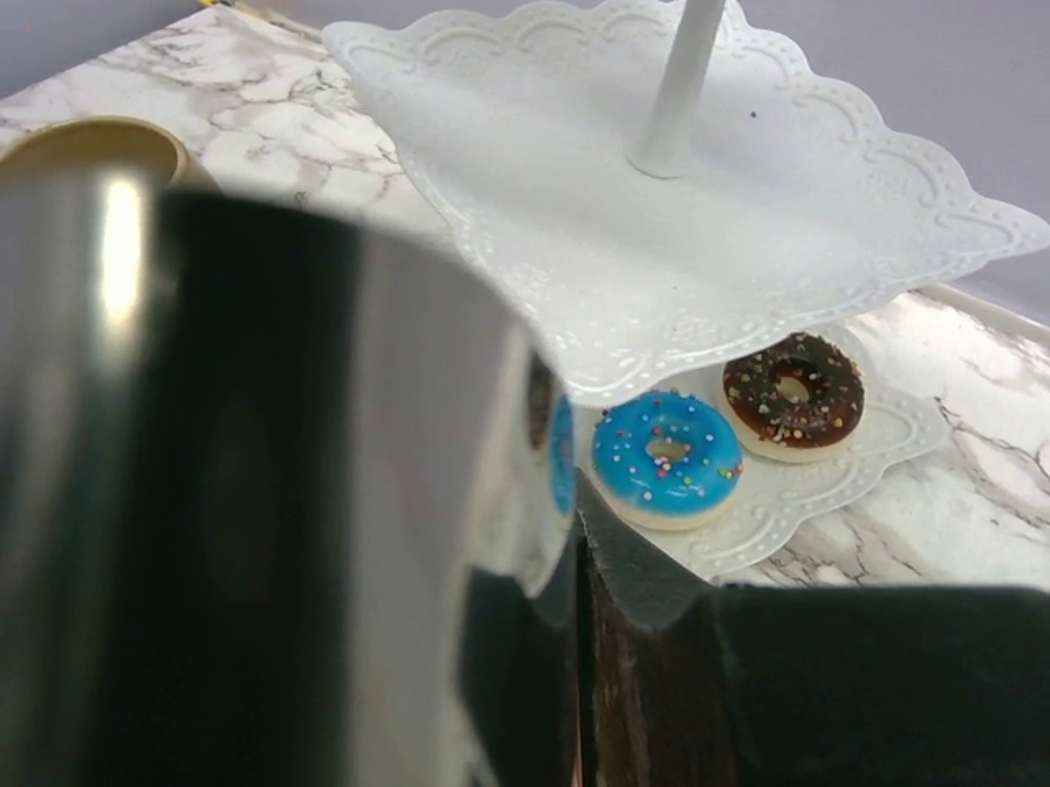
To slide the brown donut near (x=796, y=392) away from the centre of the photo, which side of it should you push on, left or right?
Left.
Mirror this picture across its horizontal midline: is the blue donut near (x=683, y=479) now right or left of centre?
Right.
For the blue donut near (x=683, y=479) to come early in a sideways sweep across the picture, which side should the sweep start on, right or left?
Right.
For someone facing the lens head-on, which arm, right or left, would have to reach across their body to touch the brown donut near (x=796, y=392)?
Right.
